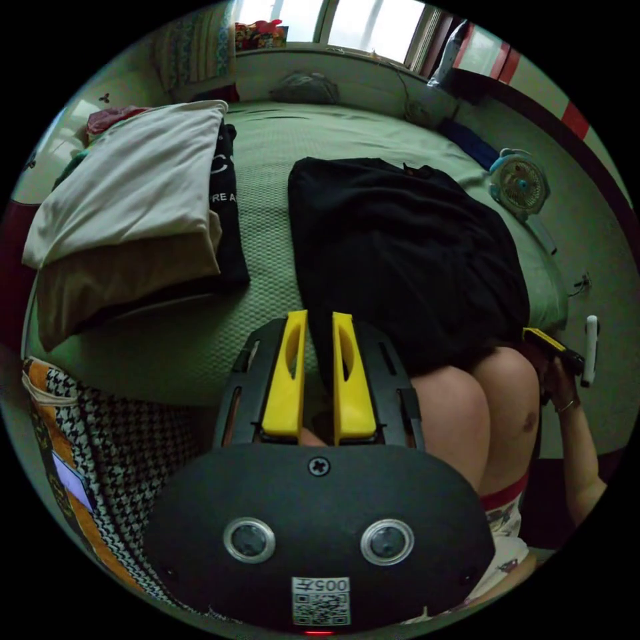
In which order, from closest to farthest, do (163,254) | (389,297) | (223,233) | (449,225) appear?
(163,254) → (223,233) → (389,297) → (449,225)

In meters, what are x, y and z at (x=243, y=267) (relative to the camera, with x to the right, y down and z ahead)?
(-0.117, -0.086, 0.257)

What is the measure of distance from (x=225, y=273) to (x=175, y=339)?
132 millimetres

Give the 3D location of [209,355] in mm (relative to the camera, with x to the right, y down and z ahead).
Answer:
(-165, 45, 242)

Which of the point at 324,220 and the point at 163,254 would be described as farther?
the point at 324,220

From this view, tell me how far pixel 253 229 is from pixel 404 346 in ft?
1.050

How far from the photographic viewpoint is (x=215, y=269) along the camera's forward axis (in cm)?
20.4

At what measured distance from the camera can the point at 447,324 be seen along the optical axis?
0.962 feet

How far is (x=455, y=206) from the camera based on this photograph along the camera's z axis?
39.2 centimetres

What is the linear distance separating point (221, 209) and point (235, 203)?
0.033 meters

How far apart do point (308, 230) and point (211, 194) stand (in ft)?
0.569

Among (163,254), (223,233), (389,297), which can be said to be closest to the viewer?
(163,254)

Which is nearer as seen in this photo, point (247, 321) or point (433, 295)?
point (247, 321)

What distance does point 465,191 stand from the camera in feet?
1.502

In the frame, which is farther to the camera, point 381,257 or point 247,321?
point 381,257

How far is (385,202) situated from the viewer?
35.1 cm

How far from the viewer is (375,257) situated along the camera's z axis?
304 mm

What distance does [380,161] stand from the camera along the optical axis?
0.410 m

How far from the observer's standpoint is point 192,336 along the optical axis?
0.240 m

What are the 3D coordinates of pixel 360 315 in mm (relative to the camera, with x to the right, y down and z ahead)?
(58, -14, 279)

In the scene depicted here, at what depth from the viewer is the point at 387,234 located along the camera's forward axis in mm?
326

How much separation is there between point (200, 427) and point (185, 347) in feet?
2.060

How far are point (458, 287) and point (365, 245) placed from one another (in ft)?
0.673
